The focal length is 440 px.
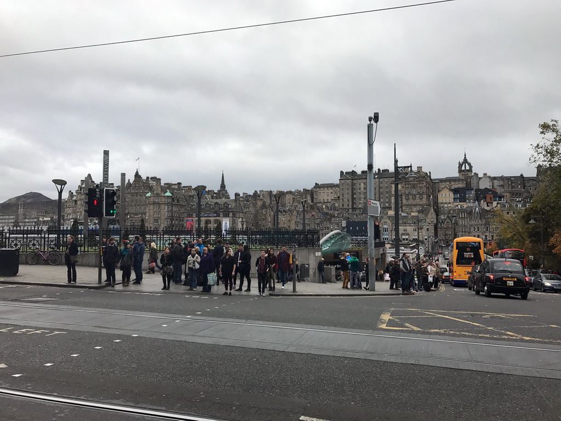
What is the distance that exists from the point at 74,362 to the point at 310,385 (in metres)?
3.96

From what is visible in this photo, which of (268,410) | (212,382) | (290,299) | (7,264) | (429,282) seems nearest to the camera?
(268,410)

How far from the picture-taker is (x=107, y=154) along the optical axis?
108 feet

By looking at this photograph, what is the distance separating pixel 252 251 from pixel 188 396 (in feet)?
63.6

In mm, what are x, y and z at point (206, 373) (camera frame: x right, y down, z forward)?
(-1125, 2489, 6676)

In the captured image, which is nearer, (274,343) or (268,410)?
(268,410)

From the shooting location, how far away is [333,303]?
15.2m

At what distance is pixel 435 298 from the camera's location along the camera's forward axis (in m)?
19.0

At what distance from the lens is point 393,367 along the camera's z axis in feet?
23.4

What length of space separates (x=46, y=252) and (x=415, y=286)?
21981mm

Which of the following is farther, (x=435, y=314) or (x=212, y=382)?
(x=435, y=314)

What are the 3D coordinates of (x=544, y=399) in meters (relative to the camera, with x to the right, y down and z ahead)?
(3.45, 2.47, 5.71)

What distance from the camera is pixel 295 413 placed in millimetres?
5203

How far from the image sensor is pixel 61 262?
994 inches

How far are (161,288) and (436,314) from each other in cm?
1064

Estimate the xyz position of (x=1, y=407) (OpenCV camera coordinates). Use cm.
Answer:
(-340, 240, 533)

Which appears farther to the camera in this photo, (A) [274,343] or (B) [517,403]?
(A) [274,343]

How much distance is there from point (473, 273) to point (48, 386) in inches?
979

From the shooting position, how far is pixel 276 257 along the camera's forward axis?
19.2 metres

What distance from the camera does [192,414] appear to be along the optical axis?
517 centimetres

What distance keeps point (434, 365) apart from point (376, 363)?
955 millimetres

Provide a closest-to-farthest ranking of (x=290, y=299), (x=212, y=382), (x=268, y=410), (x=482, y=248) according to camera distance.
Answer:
(x=268, y=410) < (x=212, y=382) < (x=290, y=299) < (x=482, y=248)

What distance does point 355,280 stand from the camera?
73.6ft
